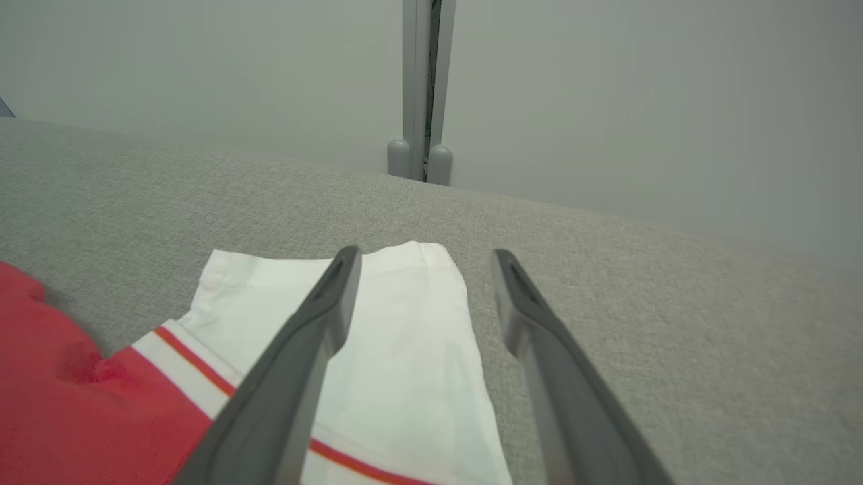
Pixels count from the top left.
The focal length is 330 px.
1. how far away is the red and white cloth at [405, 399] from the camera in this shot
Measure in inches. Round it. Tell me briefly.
The estimated depth of the red and white cloth at [405, 399] from the camera is 5in.
